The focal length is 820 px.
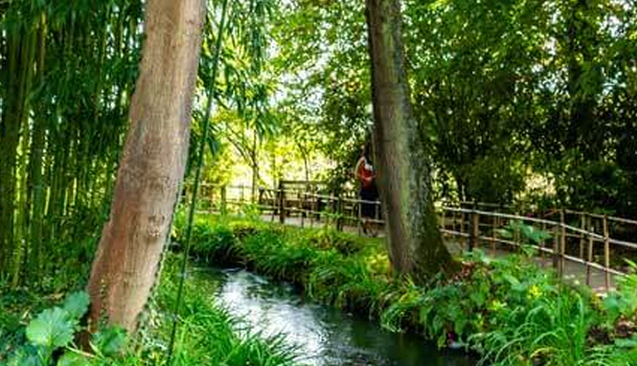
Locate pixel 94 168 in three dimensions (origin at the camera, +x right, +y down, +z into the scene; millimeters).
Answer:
(-1160, -77, 4322)

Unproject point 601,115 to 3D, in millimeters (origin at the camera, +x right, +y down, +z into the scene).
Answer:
(3004, -714, 8616)

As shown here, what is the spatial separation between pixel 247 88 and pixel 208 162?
94 cm

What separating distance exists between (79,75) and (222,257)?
19.9 feet

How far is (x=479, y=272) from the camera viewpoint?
581 cm

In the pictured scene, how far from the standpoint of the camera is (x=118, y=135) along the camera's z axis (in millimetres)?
4105

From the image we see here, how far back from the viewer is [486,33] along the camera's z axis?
695 cm

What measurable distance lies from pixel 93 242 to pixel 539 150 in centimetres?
590

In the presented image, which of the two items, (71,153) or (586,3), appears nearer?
(71,153)

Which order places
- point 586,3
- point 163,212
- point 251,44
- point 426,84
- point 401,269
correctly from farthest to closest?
point 426,84 > point 586,3 > point 401,269 > point 251,44 > point 163,212

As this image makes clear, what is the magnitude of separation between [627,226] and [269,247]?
12.4ft

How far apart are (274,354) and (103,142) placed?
1.35 m

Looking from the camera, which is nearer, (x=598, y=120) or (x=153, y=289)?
(x=153, y=289)

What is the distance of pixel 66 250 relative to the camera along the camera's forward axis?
430 cm

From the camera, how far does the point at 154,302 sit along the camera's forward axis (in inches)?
139

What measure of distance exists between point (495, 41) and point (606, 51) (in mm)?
928

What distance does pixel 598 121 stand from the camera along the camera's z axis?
28.2 feet

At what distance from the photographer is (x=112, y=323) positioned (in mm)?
3157

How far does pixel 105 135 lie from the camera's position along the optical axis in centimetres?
411

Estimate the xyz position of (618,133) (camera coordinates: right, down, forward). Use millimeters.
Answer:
(3164, -521, 8569)

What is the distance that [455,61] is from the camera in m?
7.35

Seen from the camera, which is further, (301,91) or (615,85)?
(301,91)

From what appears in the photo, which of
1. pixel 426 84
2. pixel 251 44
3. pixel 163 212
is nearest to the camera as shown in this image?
pixel 163 212
